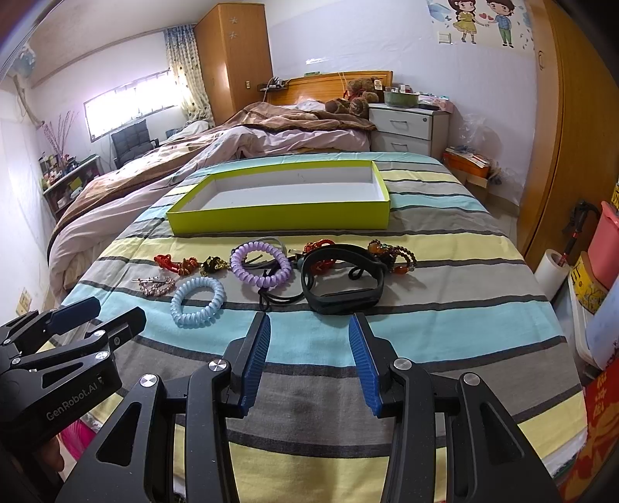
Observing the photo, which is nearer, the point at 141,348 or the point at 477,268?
the point at 141,348

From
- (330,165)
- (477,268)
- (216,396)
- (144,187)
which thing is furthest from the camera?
(144,187)

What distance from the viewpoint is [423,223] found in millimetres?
252

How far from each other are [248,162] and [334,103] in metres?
1.165

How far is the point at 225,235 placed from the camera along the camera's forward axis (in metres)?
0.271

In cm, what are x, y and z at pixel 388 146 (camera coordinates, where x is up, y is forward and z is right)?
(66.1, 122.2, 46.9)

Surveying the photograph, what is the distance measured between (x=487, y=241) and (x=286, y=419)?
0.265 meters

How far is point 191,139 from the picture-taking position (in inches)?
66.43

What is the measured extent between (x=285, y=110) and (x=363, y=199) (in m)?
1.840

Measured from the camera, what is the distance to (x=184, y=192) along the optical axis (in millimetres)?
417

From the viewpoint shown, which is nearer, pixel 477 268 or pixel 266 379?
pixel 266 379

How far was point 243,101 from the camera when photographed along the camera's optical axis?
2045 millimetres

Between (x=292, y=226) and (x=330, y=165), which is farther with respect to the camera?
(x=330, y=165)

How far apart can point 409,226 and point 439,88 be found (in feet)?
5.262

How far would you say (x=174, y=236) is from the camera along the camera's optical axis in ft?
0.932

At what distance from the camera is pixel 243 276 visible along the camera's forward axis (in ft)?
0.626

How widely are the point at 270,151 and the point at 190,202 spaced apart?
756 mm

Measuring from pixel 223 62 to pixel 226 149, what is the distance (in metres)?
1.937

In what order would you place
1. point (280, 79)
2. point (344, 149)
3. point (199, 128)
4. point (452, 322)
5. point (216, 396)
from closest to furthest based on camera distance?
point (216, 396)
point (452, 322)
point (344, 149)
point (280, 79)
point (199, 128)

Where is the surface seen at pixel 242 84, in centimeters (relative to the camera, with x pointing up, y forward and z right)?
(184.0, 192.9, -68.1)

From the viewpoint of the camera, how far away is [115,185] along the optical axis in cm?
77.3

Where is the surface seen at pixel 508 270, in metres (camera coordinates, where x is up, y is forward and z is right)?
(-0.010, 0.176, 0.201)

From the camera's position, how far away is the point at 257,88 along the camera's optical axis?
2.046 m
